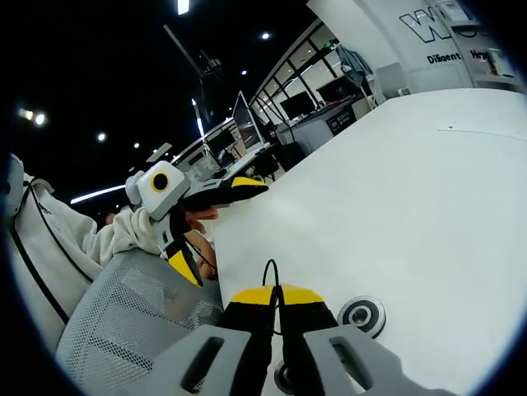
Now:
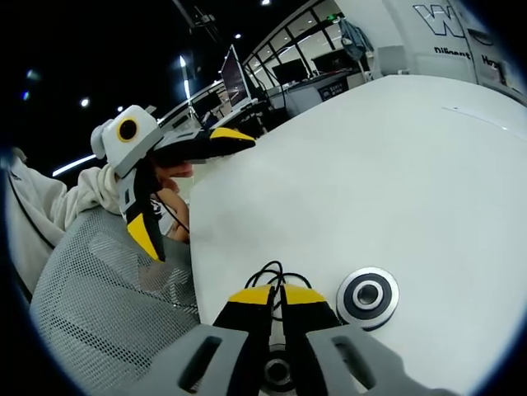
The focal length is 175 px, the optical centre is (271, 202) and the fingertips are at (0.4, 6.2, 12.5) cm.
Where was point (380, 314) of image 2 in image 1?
[370, 329]
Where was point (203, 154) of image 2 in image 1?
[227, 200]
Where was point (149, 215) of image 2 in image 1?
[186, 252]
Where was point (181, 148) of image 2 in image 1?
[207, 195]
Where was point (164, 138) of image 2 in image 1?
[191, 187]
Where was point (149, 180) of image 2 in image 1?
[181, 223]
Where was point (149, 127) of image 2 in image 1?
[178, 179]
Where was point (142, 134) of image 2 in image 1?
[172, 185]
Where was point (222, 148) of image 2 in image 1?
[242, 193]
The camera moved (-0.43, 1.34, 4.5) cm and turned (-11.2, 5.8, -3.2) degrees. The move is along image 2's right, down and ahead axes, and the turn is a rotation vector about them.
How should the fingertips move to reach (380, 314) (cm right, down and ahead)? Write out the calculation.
Same point in image 1: (370, 329)
Lens distortion: noticeable, but triangulation still works here
Without the rotation = (370, 329) rotated by (11.2, -5.8, 3.2) degrees = (334, 282)
Parallax in x = 334 - 380 = -46 px
Pixels from centre = 334 - 271 = 63 px
Depth = (focal length * move right - pixels from centre * move ahead) / parallax = (175 * (-0.43) - 63 * 4.5) / (-46) = (-75.25 - 283.5) / (-46) = -358.75 / (-46) = 7.8 cm
Right of the camera ≈ 6.9 cm
Down from the camera ≈ 7.1 cm
Offset = (right, down, depth) - fingertips = (6.9, 7.1, 7.8) - (0.4, 6.2, 12.5) = (6.5, 0.9, -4.7) cm
Between the fingers? no
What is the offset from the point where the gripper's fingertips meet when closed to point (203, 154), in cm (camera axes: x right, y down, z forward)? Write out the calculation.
Same point in image 1: (227, 200)
Lens distortion: too large to triangulate
Depth by eye ≈ 18.3 cm
Right of the camera ≈ -7.8 cm
Down from the camera ≈ -5.4 cm
Offset = (right, down, depth) - fingertips = (-7.8, -5.4, 18.3) - (0.4, 6.2, 12.5) = (-8.2, -11.6, 5.8) cm
Between the fingers? no
